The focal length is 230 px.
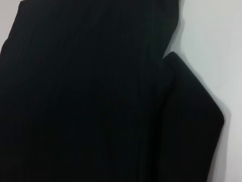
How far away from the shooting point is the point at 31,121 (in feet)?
1.33

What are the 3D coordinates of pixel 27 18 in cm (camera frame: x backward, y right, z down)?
(-64.3, -26.5, -20.3)

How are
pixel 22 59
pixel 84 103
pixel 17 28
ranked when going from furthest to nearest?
1. pixel 17 28
2. pixel 22 59
3. pixel 84 103

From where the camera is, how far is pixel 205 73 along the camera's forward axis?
0.25m

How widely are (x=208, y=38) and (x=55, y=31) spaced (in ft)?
1.15

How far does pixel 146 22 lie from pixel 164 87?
122mm

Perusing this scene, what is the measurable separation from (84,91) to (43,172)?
129mm

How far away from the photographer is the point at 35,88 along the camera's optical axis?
17.74 inches

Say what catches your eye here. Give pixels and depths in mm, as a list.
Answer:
- sleeve (189, 121): 232 mm

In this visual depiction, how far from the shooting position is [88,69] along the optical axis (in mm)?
377

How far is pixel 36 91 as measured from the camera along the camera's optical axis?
17.49 inches

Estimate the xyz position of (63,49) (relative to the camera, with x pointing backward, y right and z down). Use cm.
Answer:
(-45.4, -11.8, -8.4)

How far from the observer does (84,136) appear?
0.31 meters

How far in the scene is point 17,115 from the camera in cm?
44.3

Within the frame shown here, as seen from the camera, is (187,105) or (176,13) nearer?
(187,105)

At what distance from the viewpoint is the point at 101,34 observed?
1.306 feet

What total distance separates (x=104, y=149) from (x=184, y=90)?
119 millimetres

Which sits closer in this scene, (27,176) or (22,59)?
(27,176)
